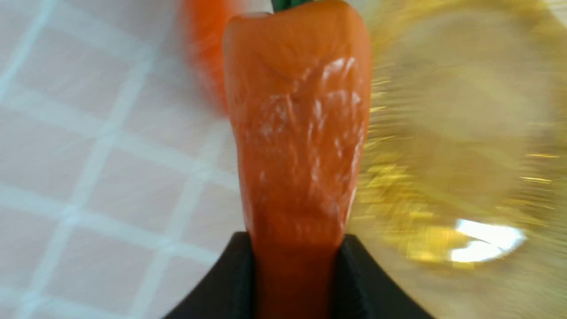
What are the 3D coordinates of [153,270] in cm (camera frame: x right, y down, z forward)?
(-6.2, 5.0, 19.0)

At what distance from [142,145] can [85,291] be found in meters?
0.070

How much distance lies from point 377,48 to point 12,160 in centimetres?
18.6

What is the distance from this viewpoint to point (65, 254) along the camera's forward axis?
0.177 meters

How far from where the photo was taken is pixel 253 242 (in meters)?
0.098

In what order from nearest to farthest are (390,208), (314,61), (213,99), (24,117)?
(314,61) → (24,117) → (213,99) → (390,208)

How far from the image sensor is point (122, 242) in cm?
18.5

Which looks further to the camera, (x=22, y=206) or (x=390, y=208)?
(x=390, y=208)

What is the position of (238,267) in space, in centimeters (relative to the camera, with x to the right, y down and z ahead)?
(-1.1, 2.4, 9.4)

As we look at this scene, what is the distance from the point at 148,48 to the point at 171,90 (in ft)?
0.070

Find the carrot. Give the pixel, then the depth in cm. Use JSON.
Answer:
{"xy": [301, 146], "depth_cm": 9.0}

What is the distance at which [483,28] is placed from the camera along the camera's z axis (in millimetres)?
248

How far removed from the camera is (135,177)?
185mm

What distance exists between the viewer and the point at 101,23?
0.178 metres

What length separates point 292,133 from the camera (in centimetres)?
8.9

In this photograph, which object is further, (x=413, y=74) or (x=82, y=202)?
(x=413, y=74)

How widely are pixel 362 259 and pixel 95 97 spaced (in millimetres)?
141

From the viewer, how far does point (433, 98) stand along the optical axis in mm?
238
